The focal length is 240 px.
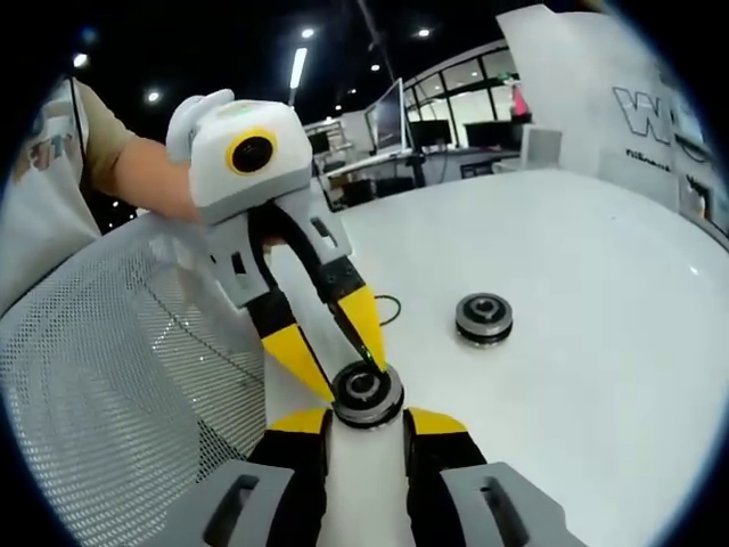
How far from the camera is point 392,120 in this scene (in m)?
0.641

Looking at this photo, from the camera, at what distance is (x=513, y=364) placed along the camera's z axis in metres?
0.130

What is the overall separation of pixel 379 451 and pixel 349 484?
25 millimetres

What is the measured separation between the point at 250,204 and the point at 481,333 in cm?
16.9

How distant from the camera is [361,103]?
12.293 feet

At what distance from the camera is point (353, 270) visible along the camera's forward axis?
0.136 metres

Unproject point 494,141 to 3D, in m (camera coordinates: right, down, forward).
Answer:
(1.622, -1.887, 2.318)

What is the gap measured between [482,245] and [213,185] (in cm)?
28.4

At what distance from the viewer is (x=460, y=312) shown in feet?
0.516

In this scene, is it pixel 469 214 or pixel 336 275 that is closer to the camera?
pixel 336 275

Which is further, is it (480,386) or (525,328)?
(525,328)

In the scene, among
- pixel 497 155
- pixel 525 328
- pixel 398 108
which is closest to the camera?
pixel 525 328

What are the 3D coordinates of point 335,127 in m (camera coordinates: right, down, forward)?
(-0.629, -3.237, 3.957)

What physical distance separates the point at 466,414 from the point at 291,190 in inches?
6.83

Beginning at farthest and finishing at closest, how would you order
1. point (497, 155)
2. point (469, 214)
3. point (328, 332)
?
point (497, 155), point (469, 214), point (328, 332)

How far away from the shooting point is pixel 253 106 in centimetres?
9.6

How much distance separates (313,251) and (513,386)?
0.144m

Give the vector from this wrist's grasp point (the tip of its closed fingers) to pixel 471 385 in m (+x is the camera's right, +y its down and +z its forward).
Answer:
(0.059, -0.004, 0.003)

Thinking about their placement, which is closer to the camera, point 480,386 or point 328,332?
point 480,386

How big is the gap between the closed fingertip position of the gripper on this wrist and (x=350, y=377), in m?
0.019

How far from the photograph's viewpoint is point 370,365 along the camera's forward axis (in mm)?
134

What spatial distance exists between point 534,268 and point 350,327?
20.3 centimetres

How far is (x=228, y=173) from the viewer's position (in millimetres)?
104

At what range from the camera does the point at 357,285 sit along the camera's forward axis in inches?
5.22

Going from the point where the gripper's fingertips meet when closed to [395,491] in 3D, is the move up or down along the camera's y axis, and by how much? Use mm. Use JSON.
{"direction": "down", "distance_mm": 36}

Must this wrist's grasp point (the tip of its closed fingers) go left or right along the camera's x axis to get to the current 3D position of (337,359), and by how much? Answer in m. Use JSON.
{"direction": "left", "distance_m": 0.026}

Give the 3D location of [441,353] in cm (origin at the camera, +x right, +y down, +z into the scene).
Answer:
(5.1, 4.3, 15.5)
